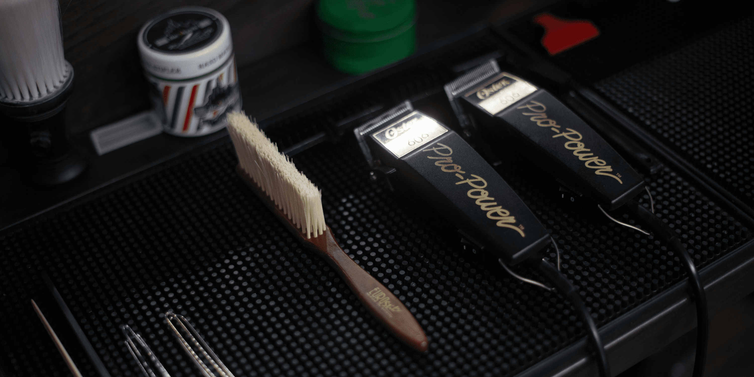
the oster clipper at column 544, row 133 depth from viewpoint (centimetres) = 59.3
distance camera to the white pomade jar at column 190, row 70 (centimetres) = 62.0
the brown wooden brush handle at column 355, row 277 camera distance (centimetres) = 54.5
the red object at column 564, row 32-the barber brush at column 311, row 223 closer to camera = barber brush
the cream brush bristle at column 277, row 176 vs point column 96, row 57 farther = point column 96, row 57
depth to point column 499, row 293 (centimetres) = 54.1
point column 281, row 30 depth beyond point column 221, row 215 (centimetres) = 15.5
